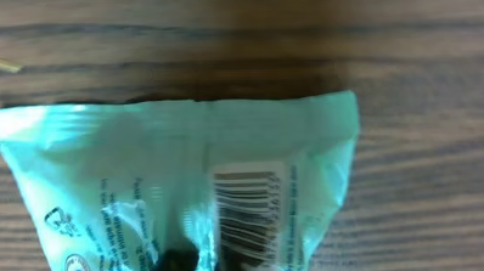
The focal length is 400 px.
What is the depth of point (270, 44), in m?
0.088
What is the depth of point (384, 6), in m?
0.083
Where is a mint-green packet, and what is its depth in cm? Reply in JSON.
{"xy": [151, 178], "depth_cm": 9.2}
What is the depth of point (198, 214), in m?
0.091
